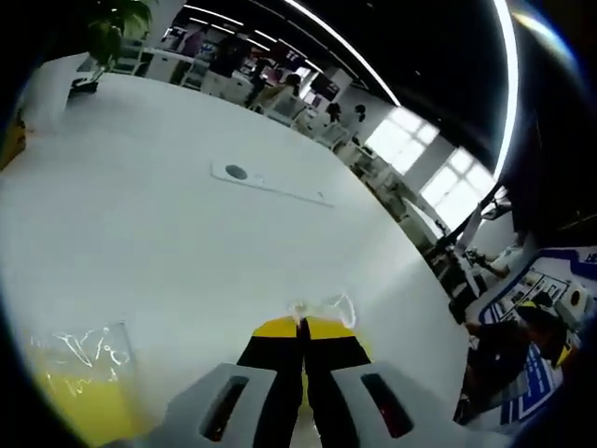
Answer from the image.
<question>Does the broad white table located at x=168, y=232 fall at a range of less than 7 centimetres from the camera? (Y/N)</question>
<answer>N</answer>
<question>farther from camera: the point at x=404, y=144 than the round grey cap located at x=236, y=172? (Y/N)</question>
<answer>Y</answer>
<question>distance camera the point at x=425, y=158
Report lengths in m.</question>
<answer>about 4.085 metres</answer>
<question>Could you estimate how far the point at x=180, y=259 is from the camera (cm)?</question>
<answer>about 15.6 centimetres</answer>
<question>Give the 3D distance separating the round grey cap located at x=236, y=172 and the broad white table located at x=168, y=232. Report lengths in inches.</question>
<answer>about 7.3 inches</answer>
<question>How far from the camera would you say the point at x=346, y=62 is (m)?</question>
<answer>about 4.233 metres</answer>
